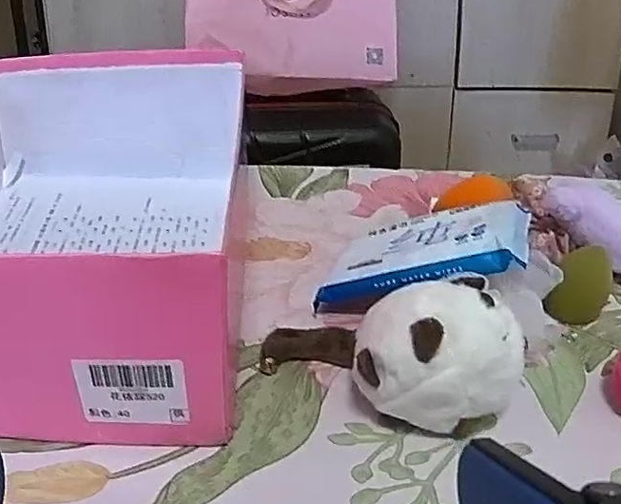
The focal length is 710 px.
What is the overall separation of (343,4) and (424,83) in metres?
0.27

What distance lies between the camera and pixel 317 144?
1.02m

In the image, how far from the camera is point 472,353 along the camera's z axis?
30.6cm

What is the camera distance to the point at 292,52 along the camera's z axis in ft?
3.34

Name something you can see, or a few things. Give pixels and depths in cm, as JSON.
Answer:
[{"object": "purple plush", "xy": [601, 234], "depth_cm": 43.8}, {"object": "panda plush", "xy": [438, 358], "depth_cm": 30.5}, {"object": "green egg-shaped sponge", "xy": [577, 282], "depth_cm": 41.2}, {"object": "orange ball", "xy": [475, 192], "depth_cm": 45.2}, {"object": "open pink box", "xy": [45, 329], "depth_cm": 28.3}, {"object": "blue wipes pack", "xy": [434, 254], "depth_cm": 39.2}]

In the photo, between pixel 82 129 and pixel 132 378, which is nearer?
pixel 132 378

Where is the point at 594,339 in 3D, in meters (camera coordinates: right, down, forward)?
(0.175, 0.052, 0.409)

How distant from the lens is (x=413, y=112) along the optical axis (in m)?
1.25

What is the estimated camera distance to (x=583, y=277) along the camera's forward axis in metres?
0.41

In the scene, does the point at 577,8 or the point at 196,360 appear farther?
the point at 577,8

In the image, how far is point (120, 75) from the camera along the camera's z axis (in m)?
0.51

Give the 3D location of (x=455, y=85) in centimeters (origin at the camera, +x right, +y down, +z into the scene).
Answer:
(26.2, -29.8, 123.4)

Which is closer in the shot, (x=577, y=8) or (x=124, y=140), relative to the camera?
(x=124, y=140)

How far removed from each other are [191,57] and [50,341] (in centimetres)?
28.8

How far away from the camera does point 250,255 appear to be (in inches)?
18.69

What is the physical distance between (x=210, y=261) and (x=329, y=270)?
0.653 feet

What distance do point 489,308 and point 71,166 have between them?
368 millimetres

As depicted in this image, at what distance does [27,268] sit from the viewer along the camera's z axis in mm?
267
